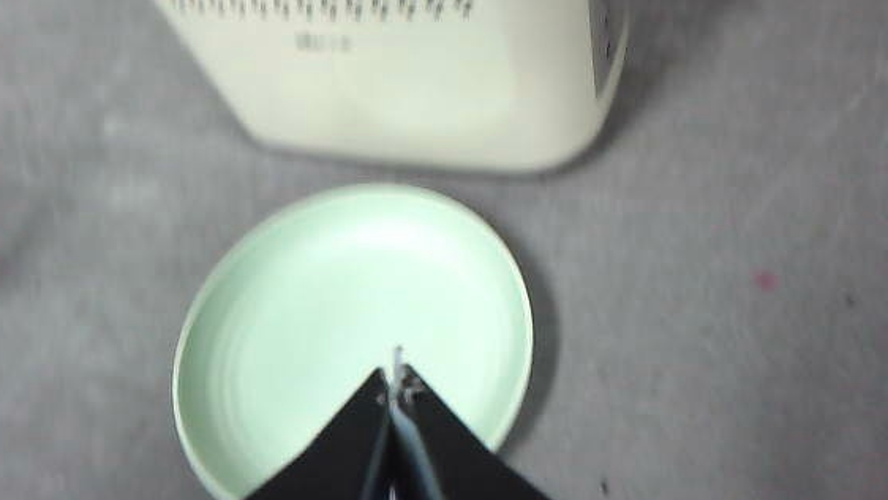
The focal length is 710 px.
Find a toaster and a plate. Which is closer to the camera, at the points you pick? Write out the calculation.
Toaster: at (436, 24), depth ≈ 32.9 cm
Plate: at (362, 272), depth ≈ 42.6 cm
Depths: 32.9 < 42.6
Closer: toaster
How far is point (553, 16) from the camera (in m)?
0.325
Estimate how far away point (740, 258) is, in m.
0.372
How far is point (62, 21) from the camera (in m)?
0.667
